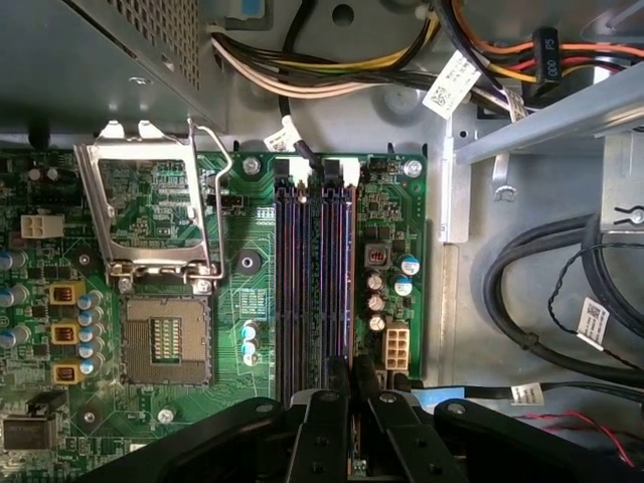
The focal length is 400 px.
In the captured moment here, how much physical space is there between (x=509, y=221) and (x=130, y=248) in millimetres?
179

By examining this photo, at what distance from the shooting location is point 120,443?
0.619 ft

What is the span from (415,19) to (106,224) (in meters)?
0.167

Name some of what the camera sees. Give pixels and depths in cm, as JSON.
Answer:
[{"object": "open processor socket", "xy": [166, 337], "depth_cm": 18.3}, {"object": "small white power plug", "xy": [392, 347], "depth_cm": 17.4}]

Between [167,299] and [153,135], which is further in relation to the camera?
[167,299]

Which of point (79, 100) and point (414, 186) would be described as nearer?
point (79, 100)

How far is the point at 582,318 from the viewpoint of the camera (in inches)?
7.48

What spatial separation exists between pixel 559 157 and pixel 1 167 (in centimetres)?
25.9

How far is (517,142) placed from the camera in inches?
4.95

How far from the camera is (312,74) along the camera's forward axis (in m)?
0.174

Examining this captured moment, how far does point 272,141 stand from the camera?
185mm

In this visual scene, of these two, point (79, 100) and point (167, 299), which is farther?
point (167, 299)

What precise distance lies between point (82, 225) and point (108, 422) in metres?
0.094

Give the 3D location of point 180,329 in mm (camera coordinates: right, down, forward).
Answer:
(-65, 39, 183)

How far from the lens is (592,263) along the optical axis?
167 mm

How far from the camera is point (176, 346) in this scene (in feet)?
0.603

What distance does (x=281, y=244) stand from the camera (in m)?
0.173

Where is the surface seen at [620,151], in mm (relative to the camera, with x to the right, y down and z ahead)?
(103, -33, 136)
